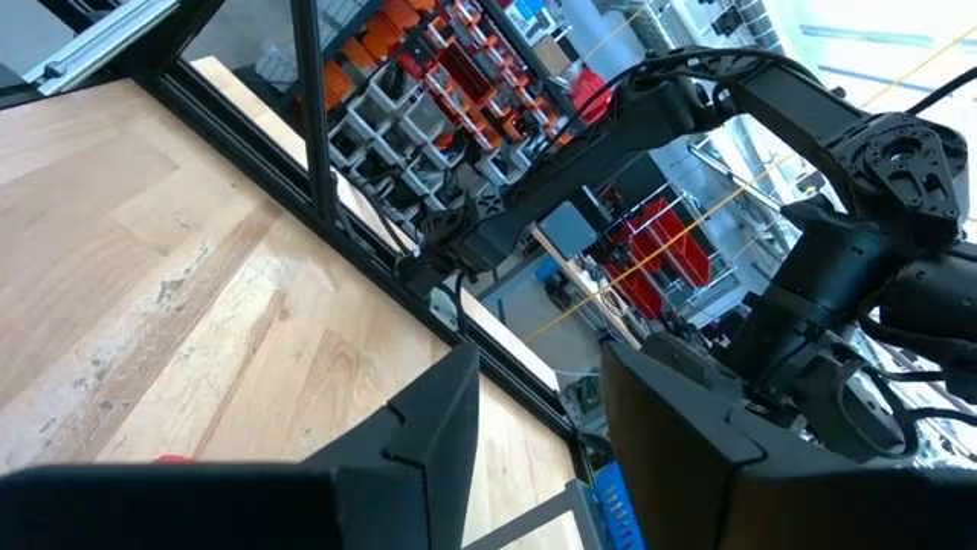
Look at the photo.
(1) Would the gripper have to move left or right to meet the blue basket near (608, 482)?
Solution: right
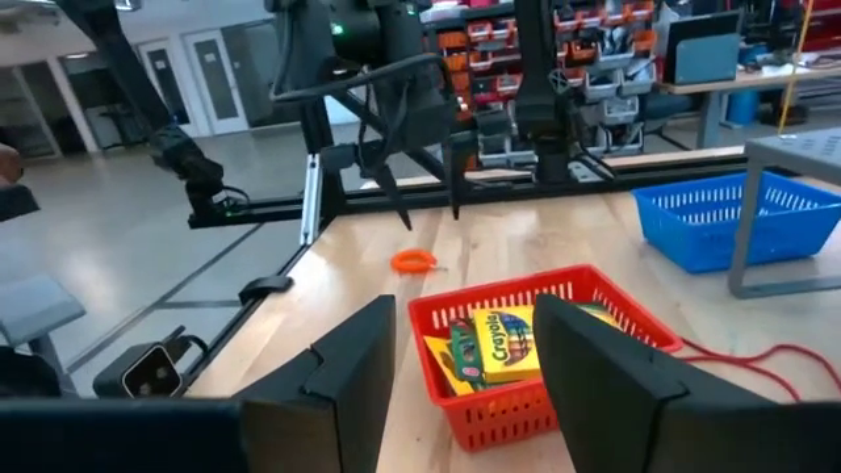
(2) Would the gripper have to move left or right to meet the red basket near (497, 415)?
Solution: right
